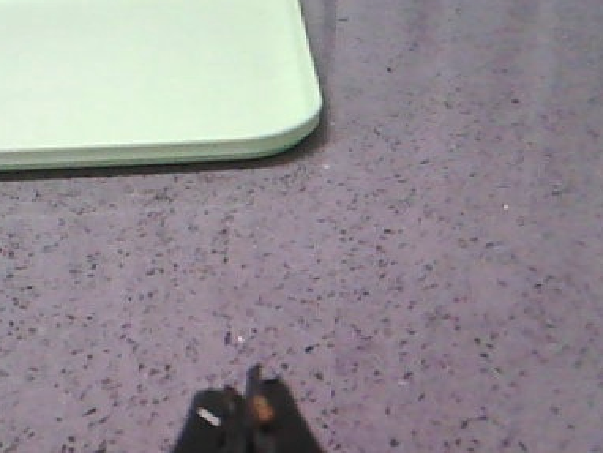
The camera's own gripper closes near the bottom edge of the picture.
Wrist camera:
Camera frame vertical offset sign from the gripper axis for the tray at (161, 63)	up
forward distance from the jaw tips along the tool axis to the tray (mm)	315
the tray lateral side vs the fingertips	left
